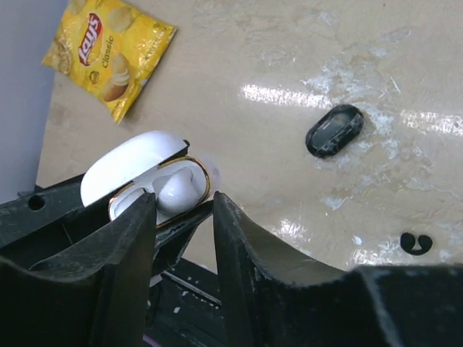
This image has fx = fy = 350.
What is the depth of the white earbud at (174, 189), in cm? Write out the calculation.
True span ≈ 1.6 cm
Endpoints: (169, 177), (184, 210)
Span in pixels = √((184 - 169)² + (210 - 177)²) = 36 px
Distance = focal length · true span / span in pixels = 350 · 1.6 / 36 = 15.6 cm
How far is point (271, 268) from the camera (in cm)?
7.1
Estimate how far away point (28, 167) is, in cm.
72.4
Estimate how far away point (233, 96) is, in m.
0.467
